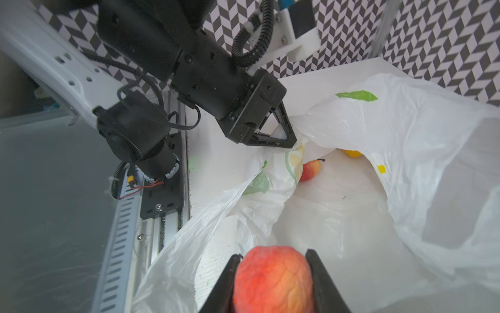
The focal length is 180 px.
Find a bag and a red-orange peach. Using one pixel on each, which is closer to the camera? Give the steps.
Bag: pixel (362, 218), depth ~ 29.5 cm
Red-orange peach: pixel (273, 281), depth ~ 6.7 cm
Compare the depths: 6.7 < 29.5
Closer to the camera: red-orange peach
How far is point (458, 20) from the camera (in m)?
0.442
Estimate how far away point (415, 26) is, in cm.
53.9
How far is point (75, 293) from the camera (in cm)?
25.0
